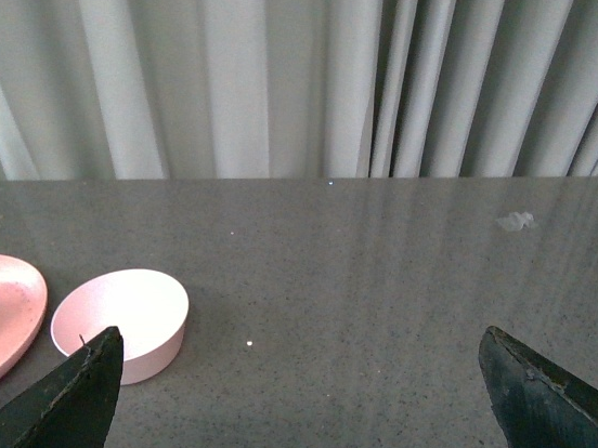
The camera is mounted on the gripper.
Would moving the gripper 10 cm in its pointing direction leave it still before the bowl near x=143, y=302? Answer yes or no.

Yes

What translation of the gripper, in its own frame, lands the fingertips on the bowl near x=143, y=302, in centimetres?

13.6 to the left, 20.9 down, 28.0 forward

